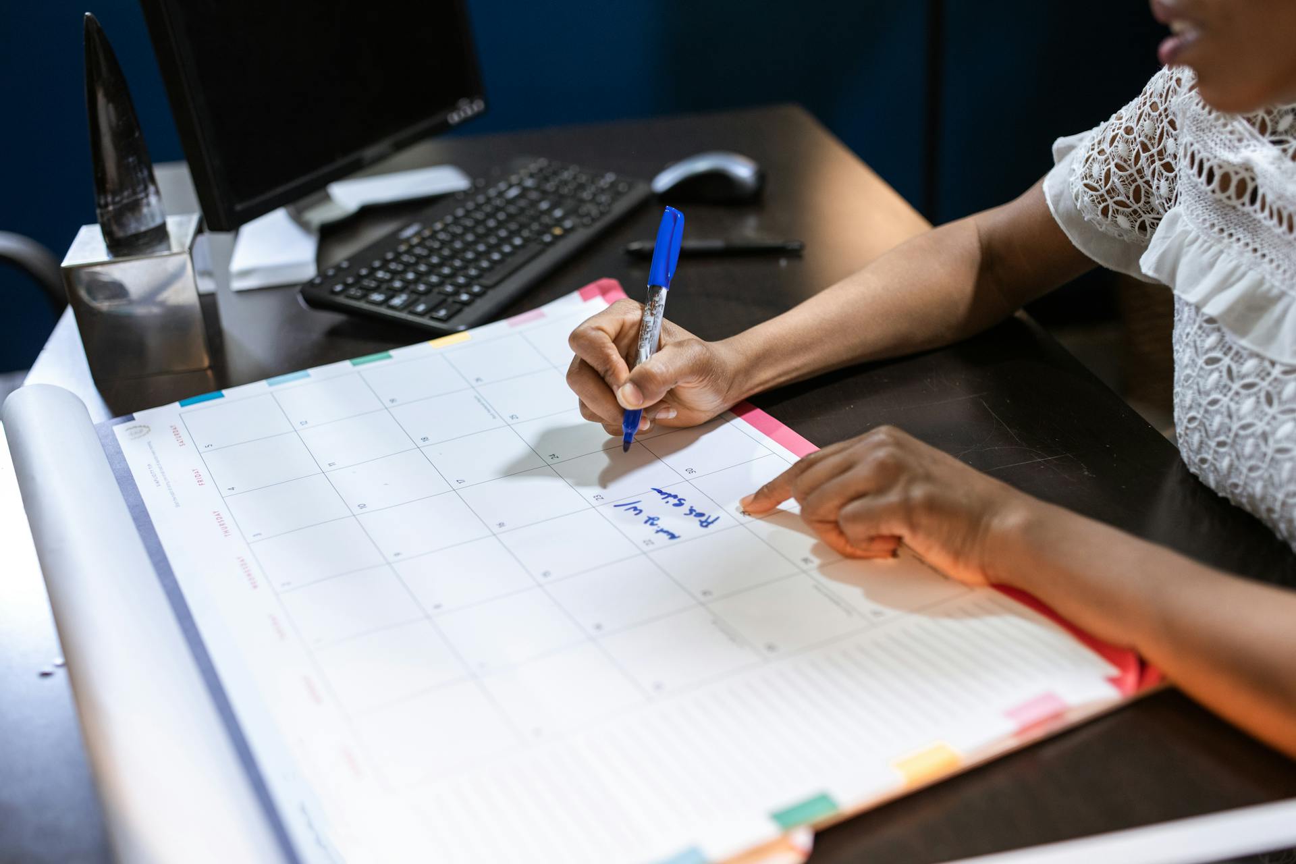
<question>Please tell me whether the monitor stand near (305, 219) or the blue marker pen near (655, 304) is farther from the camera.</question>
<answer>monitor stand</answer>
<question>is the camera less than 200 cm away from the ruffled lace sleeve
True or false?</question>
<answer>True</answer>
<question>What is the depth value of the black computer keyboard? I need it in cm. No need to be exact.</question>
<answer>126</answer>
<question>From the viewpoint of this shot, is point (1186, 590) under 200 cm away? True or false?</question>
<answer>True</answer>
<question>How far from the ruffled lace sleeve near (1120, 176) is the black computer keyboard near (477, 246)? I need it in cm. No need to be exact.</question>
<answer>48</answer>
